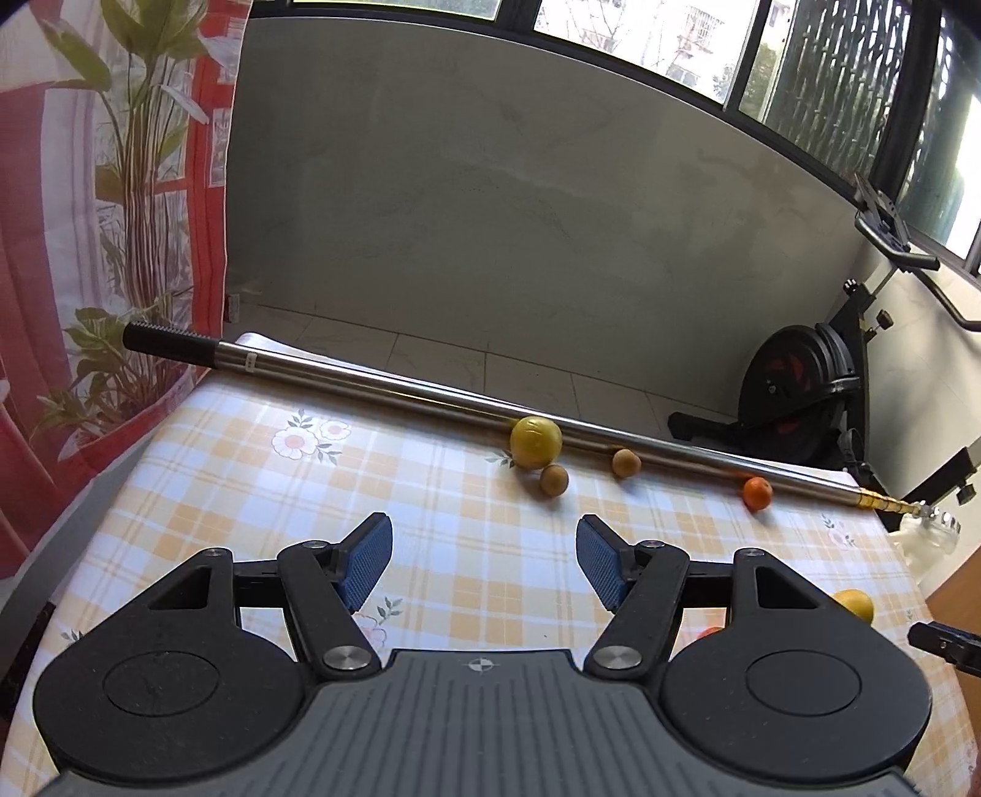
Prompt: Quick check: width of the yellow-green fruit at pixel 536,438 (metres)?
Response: Just about 0.044 metres.

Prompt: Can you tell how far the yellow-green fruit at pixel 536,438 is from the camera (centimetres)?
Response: 39.0 centimetres from the camera.

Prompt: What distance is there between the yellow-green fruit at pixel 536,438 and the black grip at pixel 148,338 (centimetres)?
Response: Estimated: 40.6 centimetres.

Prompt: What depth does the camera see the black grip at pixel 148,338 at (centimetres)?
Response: Somewhere near 38.1 centimetres.

